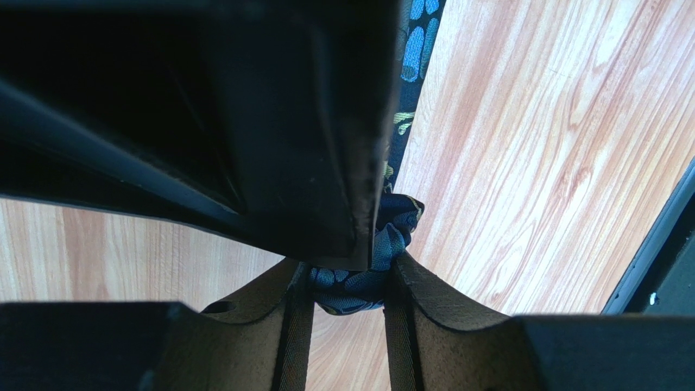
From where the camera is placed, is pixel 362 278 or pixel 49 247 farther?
pixel 49 247

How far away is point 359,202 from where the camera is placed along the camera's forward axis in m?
0.062

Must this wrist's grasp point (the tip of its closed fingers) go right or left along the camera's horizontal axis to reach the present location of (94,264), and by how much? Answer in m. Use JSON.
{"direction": "left", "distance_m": 0.105}

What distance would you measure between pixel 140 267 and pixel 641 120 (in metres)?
0.230

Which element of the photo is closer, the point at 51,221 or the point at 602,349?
the point at 602,349

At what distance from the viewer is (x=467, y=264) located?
17.5 centimetres

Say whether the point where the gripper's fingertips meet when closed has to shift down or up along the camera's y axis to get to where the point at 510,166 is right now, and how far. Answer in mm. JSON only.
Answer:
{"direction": "up", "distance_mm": 33}

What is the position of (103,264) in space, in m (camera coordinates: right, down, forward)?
(-0.102, 0.027, 0.144)

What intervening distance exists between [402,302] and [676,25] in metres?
0.167

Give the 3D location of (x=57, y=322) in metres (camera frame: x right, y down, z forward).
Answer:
(-0.028, 0.012, 0.033)

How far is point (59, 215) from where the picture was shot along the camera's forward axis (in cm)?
13.3

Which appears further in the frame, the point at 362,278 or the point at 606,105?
the point at 606,105

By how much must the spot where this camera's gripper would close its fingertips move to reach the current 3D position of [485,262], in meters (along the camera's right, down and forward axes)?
(0.068, 0.013, 0.028)

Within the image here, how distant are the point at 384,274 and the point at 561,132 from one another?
0.106 meters

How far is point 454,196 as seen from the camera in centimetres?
15.8

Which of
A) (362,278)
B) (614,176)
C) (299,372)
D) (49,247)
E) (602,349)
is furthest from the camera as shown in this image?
(614,176)

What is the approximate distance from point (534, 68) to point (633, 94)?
5.2cm

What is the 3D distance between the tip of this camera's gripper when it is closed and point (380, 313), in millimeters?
51

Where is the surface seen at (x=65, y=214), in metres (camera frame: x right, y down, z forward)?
(-0.109, 0.006, 0.133)

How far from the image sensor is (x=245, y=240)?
0.072 meters

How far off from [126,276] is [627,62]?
22.9 centimetres

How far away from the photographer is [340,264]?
85mm

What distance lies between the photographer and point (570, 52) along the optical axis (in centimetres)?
14.1

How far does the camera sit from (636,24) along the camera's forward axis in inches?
5.53

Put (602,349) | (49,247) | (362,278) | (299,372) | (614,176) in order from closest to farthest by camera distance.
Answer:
(602,349), (299,372), (362,278), (49,247), (614,176)

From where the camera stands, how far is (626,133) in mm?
160

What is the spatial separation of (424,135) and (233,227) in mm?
99
